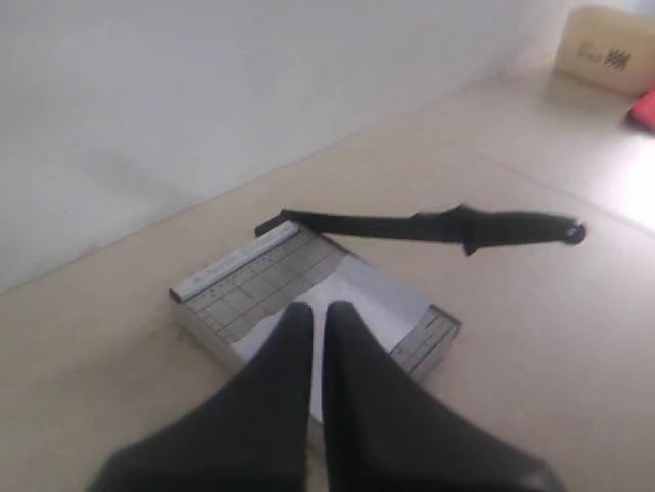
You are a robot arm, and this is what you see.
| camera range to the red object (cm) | 99.2 |
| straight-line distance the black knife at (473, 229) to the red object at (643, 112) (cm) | 79.8 |
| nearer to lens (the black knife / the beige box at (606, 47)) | black knife |
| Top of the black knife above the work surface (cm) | 18.4 |
